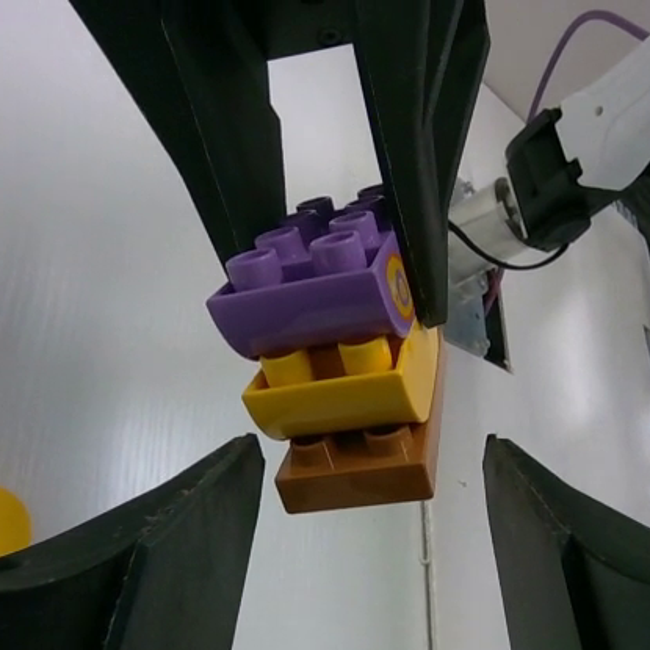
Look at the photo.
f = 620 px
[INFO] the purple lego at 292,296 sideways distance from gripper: Left 1.2 centimeters
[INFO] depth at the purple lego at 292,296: 10.7 centimeters
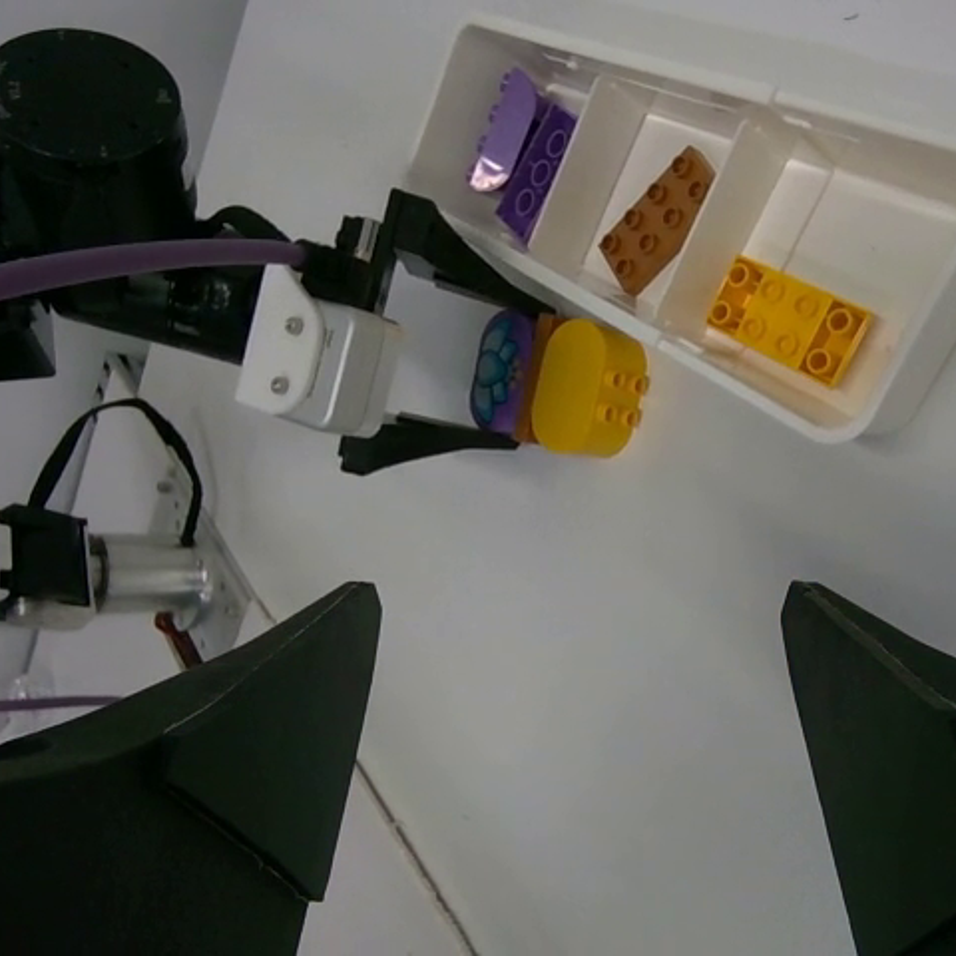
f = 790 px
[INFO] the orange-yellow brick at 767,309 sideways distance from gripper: Right 7.3 centimeters
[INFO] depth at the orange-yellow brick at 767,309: 30.9 centimeters
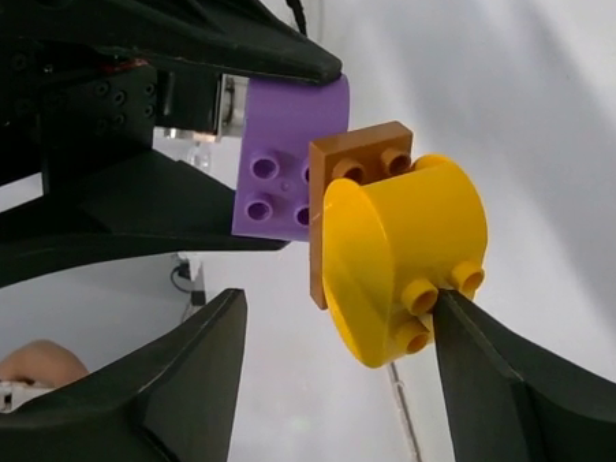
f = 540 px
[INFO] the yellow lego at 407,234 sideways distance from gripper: Right 1.8 centimeters
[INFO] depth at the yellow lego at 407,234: 14.1 centimeters
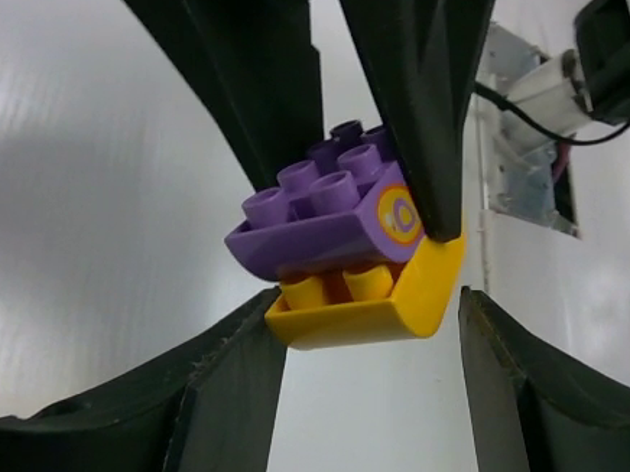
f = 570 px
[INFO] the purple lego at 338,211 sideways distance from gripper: Left 0.4 centimeters
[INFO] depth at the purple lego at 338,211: 10.8 centimeters
